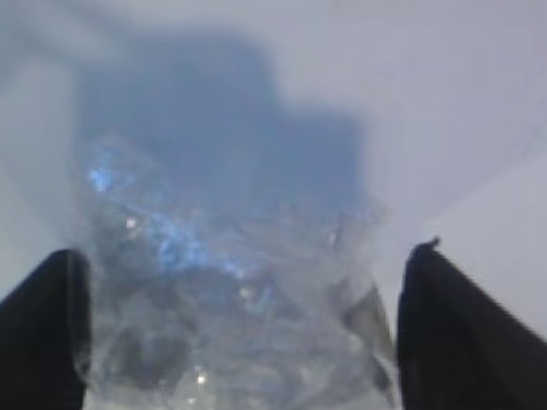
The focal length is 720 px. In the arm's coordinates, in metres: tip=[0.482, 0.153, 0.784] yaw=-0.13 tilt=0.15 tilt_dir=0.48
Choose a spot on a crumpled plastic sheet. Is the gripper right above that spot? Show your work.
Crumpled plastic sheet: at (231, 356)
Where the gripper would land: (243, 291)
Error right in the image ≈ -0.003 m
Error up in the image ≈ -0.008 m
Image right, in the arm's axes = (cos(yaw), sin(yaw)) = (cos(-0.13), sin(-0.13)) = (0.992, -0.130)
Image up, in the arm's axes = (-sin(yaw), cos(yaw)) = (0.130, 0.992)
Move = error right × image right + error up × image up = -0.003 × (0.992, -0.130) + (-0.008) × (0.130, 0.992) = (-0.004, -0.008) m
Goal = tip + move = (0.482, 0.153) + (-0.004, -0.008) = (0.478, 0.145) m
Length of the move = √((-0.004)² + (-0.008)²) = 0.009 m
Lined up (within 0.02 m)? 0.009 < 0.02, so yes
